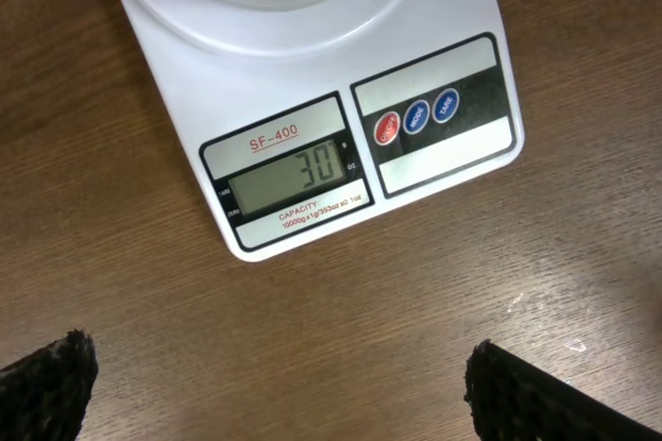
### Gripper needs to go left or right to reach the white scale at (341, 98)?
Right.

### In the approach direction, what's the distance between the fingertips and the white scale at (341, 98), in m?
About 0.114 m.

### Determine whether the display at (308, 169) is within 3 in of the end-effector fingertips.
No.

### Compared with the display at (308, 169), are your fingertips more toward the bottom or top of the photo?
Bottom.

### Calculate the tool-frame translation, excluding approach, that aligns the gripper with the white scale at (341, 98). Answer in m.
0.024 m right, 0.043 m up.

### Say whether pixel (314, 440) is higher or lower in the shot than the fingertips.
Lower.

